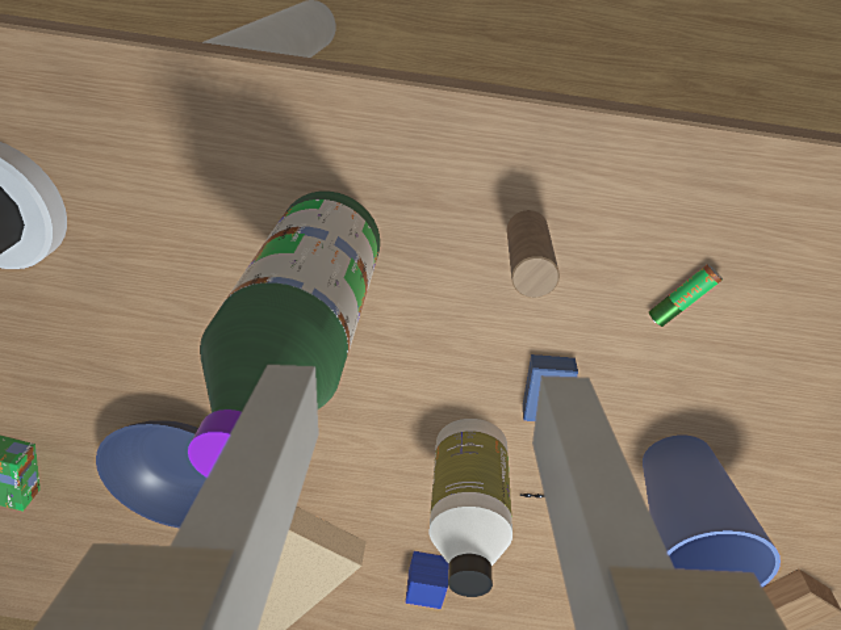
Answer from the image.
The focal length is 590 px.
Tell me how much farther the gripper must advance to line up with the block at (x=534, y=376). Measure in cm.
25.8 centimeters
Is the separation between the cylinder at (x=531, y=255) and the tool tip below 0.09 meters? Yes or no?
no
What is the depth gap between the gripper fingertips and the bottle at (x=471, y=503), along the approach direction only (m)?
0.202 meters
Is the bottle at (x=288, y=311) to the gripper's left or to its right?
left
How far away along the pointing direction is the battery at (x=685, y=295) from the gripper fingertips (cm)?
24.9 centimeters
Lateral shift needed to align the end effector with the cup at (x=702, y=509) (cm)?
18.8 centimeters to the right
